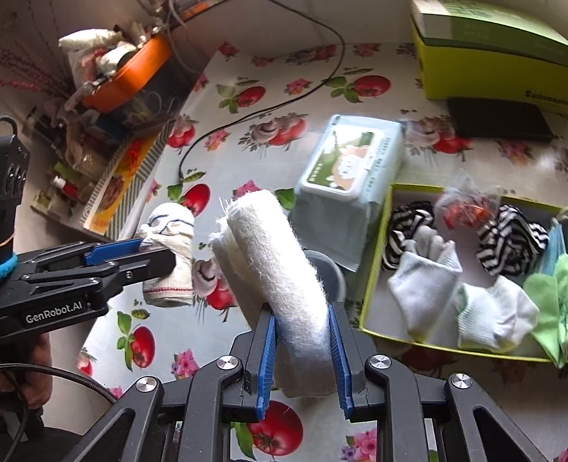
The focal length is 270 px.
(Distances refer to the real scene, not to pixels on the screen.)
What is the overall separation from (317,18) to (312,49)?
0.271 feet

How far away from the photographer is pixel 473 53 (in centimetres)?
22.8

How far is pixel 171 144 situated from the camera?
50.1 centimetres

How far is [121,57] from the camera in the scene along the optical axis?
0.455 meters

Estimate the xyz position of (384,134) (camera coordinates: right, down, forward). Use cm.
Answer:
(10.6, -10.4, 25.9)

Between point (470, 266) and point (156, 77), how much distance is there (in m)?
0.763

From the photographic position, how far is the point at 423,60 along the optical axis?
278 mm

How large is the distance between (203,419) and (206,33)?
0.718m

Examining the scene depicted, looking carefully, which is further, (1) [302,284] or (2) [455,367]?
(2) [455,367]

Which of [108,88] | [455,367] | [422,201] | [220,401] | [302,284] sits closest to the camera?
[220,401]

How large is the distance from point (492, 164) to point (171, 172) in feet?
1.774

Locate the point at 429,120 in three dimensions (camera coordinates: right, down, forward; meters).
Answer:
(0.202, -0.159, 0.316)

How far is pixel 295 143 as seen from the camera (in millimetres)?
391

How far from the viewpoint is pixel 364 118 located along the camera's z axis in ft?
0.937

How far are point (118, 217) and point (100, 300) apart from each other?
1.582 ft

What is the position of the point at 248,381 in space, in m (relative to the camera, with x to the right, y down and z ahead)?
(-0.011, 0.045, 0.071)

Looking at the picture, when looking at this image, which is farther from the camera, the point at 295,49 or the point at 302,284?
the point at 295,49

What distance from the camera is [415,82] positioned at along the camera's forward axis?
0.359m

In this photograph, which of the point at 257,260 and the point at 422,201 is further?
the point at 422,201

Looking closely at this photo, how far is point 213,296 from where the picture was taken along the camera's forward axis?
33.7cm

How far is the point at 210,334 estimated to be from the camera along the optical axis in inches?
12.37

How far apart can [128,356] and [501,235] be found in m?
0.528

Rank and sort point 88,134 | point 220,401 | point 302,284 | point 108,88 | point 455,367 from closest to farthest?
point 220,401
point 302,284
point 455,367
point 108,88
point 88,134
